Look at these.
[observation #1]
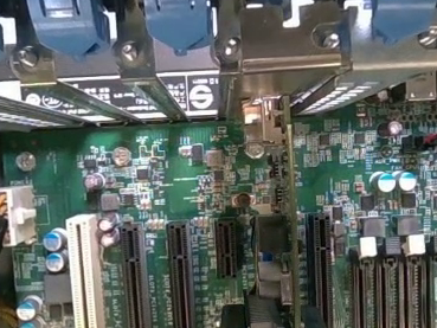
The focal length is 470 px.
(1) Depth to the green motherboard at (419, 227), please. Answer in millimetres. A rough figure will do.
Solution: 206
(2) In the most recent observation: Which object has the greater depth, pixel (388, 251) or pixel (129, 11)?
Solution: pixel (388, 251)
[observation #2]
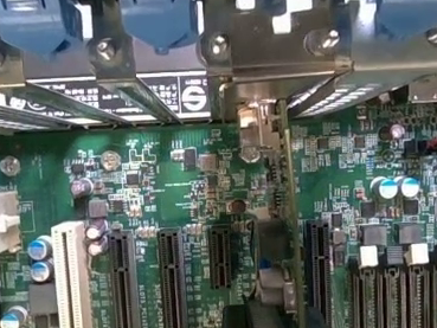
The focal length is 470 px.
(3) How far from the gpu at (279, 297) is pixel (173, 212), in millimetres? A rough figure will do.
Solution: 70
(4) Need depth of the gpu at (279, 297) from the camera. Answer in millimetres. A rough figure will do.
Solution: 142
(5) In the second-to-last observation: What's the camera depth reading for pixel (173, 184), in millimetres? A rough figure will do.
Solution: 207
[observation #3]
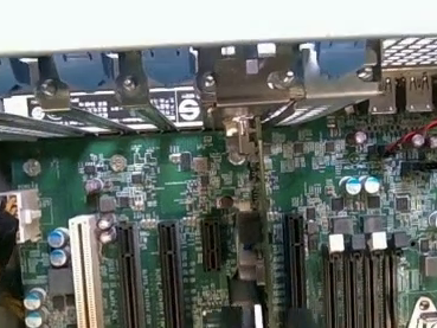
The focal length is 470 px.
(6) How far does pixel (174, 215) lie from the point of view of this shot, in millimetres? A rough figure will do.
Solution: 231
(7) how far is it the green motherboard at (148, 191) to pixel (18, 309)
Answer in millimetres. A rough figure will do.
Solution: 88
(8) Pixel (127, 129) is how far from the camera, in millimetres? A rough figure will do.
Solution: 214
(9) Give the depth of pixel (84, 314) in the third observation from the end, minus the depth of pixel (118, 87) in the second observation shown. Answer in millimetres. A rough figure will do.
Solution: 99
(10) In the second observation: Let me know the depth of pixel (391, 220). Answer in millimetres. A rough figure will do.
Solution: 198
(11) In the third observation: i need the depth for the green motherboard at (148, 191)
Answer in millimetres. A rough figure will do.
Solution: 231
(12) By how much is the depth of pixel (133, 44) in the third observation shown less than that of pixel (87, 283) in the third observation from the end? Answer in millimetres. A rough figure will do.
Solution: 113
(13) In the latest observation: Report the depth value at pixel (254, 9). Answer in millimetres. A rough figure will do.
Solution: 81
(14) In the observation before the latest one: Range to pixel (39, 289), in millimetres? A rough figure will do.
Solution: 192
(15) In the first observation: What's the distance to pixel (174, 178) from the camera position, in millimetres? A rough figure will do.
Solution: 207
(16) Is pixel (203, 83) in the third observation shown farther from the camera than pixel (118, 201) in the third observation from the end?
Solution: No
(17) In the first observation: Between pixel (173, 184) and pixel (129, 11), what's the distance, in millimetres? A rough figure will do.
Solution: 119
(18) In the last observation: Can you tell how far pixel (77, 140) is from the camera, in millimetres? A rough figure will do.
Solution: 231
